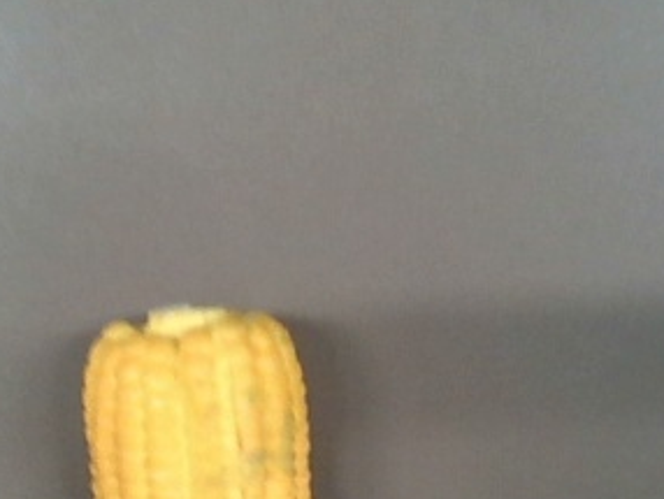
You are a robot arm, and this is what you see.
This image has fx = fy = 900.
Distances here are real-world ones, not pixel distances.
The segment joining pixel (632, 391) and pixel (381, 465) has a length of 6.7cm.
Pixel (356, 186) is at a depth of 22.7cm.
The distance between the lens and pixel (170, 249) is 22.5cm.
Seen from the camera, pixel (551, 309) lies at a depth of 23.2cm.
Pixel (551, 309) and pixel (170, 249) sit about 9.7cm from each other.
